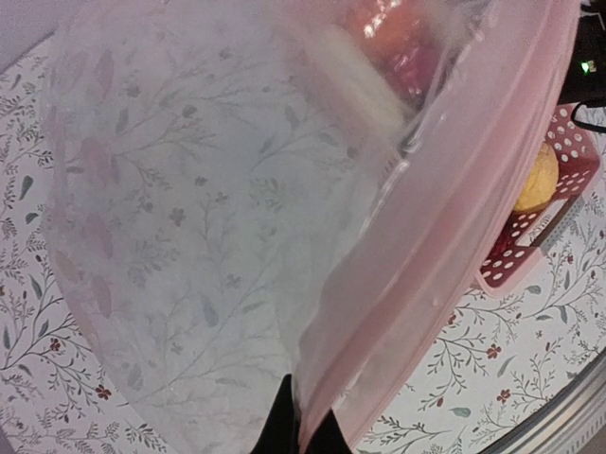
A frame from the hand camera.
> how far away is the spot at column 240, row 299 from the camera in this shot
Approximately 28.0 cm.
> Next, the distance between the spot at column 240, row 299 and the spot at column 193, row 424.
Approximately 14.2 cm.
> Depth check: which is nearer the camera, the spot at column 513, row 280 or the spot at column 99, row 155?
The spot at column 513, row 280.
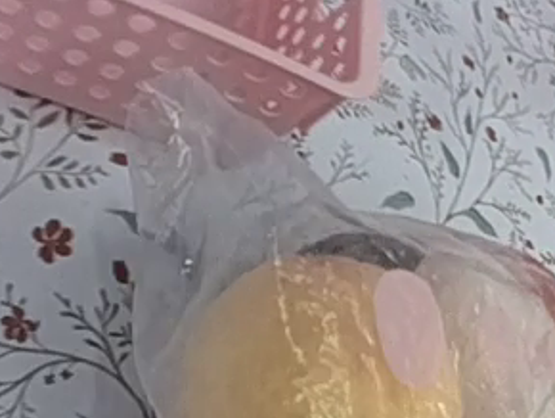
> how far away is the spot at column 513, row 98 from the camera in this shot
Approximately 45.8 cm.
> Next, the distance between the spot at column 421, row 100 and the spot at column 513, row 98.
Approximately 10.8 cm.
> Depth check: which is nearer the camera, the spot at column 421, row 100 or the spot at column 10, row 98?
The spot at column 10, row 98.
